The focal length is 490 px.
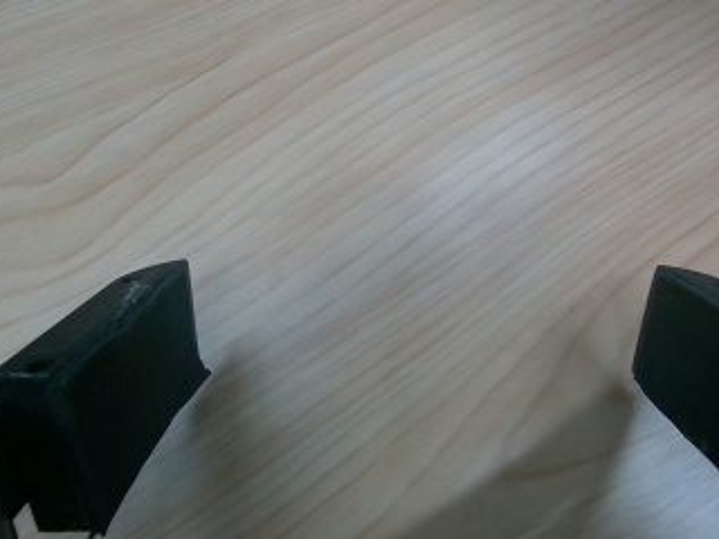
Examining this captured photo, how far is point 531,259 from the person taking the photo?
0.11m

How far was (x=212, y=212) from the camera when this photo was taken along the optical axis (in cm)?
12.2

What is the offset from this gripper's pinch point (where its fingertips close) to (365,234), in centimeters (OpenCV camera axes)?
(-1.1, -1.6, 0.4)

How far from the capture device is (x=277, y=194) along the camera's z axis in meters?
0.12

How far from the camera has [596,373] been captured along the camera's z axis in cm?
10.1

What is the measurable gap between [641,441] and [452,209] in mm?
64

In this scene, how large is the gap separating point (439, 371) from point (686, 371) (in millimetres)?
45

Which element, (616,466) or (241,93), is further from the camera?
(241,93)

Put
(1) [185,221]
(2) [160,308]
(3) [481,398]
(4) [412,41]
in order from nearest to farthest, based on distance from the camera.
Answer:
(2) [160,308]
(3) [481,398]
(1) [185,221]
(4) [412,41]

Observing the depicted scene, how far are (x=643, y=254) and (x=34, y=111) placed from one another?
0.542ft

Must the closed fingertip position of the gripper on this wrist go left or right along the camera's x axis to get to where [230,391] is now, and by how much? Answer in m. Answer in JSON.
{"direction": "left", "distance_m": 0.039}

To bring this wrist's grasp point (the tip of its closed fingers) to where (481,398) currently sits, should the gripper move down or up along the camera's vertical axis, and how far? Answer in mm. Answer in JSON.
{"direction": "down", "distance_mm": 19}

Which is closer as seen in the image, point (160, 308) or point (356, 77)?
point (160, 308)

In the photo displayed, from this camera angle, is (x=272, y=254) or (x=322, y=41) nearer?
(x=272, y=254)

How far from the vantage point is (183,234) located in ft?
0.39

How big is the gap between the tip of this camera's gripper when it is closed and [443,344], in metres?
0.01

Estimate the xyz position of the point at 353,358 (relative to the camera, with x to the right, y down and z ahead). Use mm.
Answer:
(-1, 19, 104)

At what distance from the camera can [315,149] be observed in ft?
0.42

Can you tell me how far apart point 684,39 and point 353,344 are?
0.14 m

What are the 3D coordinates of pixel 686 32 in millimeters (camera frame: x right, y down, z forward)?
(98, -71, 143)

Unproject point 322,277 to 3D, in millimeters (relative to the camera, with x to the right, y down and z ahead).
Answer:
(-8, 2, 113)

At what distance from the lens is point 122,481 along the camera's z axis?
0.231 feet

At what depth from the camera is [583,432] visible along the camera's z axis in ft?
0.31

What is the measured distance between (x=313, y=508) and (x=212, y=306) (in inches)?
1.89

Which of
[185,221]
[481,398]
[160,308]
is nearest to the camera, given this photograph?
[160,308]

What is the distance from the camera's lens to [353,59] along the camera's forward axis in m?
0.14

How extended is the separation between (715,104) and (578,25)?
0.148ft
